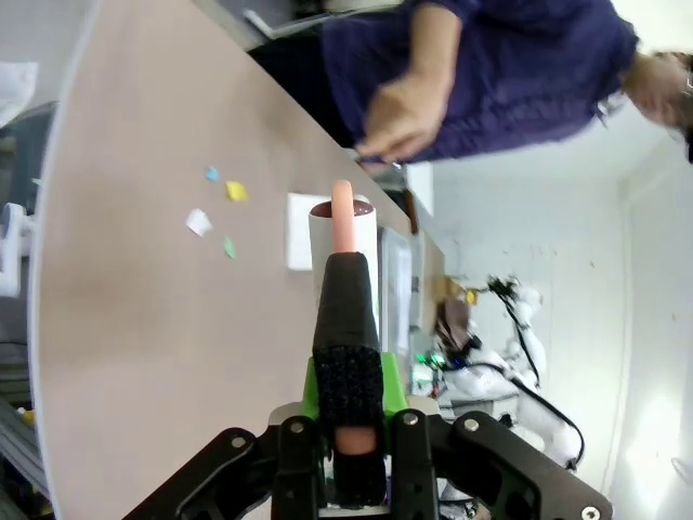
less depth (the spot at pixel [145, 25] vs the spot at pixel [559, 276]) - The spot at pixel [145, 25]
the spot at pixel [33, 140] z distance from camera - 0.506 m
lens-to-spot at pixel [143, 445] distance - 0.279 m
